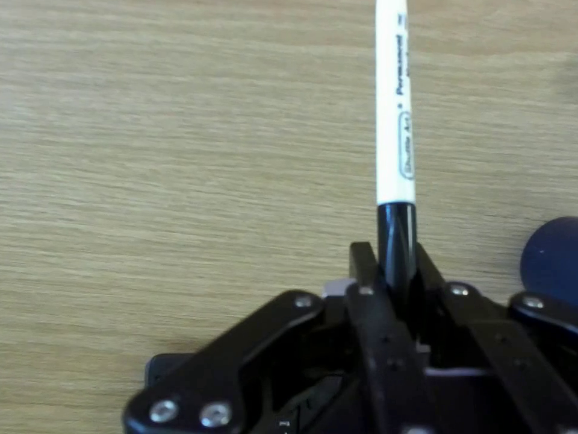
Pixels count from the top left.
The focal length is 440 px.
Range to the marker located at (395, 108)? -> 141 millimeters
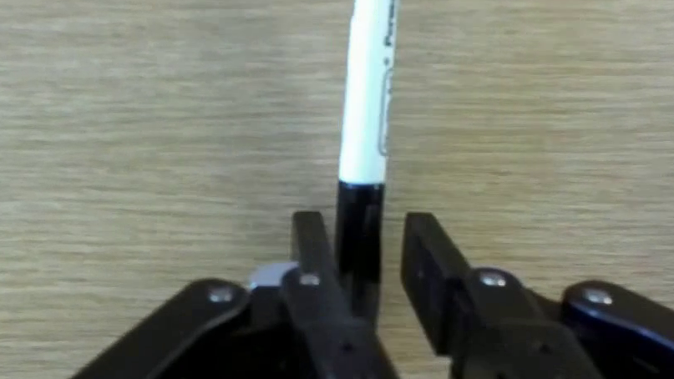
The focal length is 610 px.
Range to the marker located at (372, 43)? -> 157 millimeters
